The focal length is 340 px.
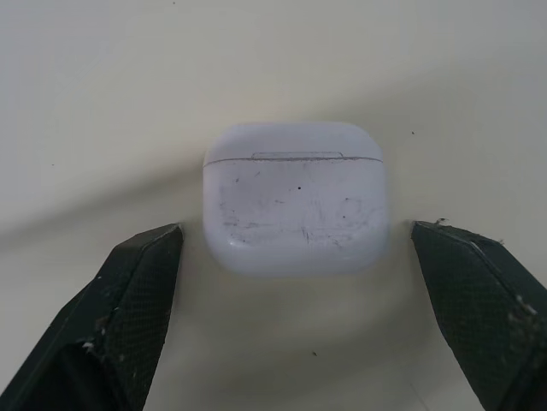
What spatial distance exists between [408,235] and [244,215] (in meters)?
0.049

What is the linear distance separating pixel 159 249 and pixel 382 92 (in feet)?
0.277

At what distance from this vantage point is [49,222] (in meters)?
0.102

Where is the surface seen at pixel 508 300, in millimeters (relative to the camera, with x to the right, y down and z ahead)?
(43, 18, 61)

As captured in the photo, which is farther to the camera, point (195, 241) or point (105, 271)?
point (195, 241)

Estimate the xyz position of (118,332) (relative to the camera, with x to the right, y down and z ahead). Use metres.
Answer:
(-0.028, 0.023, 0.060)

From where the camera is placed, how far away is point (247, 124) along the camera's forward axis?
97mm

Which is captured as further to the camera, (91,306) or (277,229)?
(277,229)

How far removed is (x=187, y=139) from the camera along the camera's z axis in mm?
104

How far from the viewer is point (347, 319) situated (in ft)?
0.305

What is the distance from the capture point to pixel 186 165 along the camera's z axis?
102mm

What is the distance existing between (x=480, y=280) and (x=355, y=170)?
3.8 cm

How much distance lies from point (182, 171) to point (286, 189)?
0.115 ft

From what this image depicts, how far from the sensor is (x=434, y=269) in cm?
8.4

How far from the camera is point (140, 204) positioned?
0.333 feet

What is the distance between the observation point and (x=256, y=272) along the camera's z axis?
0.285 feet

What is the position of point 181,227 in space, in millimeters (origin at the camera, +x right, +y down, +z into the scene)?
(-24, 6, 90)

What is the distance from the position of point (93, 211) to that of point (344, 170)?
7.6cm

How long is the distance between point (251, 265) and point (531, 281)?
2.32 inches

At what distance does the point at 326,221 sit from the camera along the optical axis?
85 millimetres
